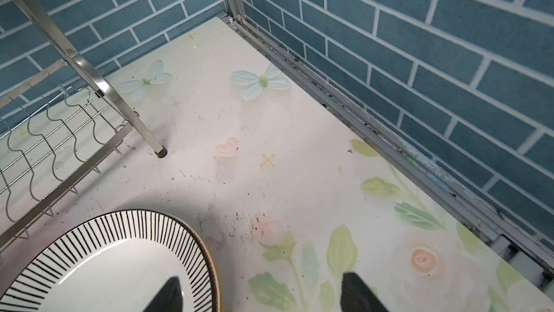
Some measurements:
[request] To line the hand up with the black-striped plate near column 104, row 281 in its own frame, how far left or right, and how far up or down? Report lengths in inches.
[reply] Left: 7.0 inches, down: 7.6 inches.
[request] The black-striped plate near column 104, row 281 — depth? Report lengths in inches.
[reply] 12.1 inches.
